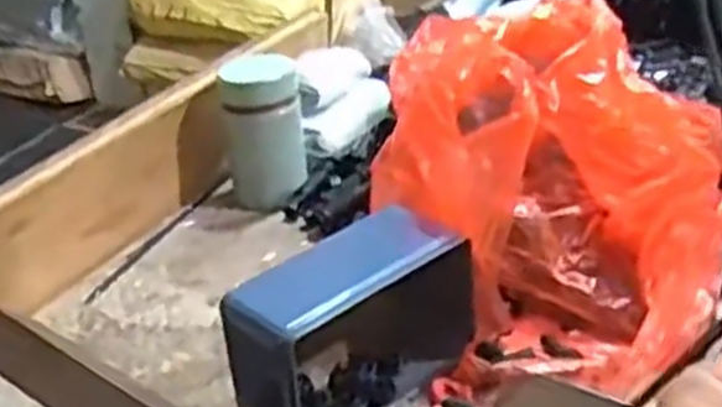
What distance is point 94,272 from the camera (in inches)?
29.63

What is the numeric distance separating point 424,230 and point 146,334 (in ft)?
0.728

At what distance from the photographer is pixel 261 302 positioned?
1.729ft

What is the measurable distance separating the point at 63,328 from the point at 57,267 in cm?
5.3

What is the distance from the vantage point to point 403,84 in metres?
0.641

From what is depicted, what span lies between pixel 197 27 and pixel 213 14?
8.5 centimetres

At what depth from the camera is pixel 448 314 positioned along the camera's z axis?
650 millimetres

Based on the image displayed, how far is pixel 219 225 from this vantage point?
810mm

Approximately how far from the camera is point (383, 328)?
0.645 metres

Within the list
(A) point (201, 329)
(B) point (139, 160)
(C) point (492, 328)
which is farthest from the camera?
(B) point (139, 160)

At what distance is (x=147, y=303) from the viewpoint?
717 mm

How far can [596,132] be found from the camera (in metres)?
0.651

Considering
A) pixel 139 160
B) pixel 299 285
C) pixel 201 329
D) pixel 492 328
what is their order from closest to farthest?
pixel 299 285
pixel 492 328
pixel 201 329
pixel 139 160

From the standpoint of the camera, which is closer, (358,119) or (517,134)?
(517,134)

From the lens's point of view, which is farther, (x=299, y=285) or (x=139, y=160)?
(x=139, y=160)

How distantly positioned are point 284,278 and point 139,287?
0.728 ft

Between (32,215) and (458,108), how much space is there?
31.6 cm

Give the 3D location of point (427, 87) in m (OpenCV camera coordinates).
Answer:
(0.043, -0.076, 0.633)

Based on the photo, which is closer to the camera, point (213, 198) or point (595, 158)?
point (595, 158)

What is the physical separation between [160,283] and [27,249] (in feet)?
0.341

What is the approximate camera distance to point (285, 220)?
0.802m

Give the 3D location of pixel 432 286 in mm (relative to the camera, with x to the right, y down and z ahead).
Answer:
(47, 55, 645)

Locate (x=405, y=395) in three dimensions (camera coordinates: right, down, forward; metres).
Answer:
(0.027, 0.118, 0.595)
